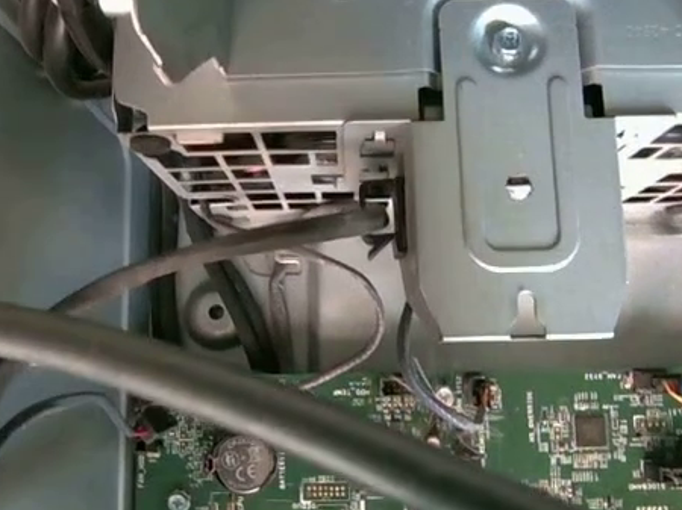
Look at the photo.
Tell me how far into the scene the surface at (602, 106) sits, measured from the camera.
It's 0.147 metres away.
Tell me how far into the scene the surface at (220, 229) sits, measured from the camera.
It's 0.236 metres away.
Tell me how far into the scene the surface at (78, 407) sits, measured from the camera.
It's 0.173 metres away.
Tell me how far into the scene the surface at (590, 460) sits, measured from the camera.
It's 0.208 metres away.
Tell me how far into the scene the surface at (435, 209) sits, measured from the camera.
It's 0.140 metres away.
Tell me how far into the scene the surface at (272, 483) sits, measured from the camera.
It's 0.207 metres away.
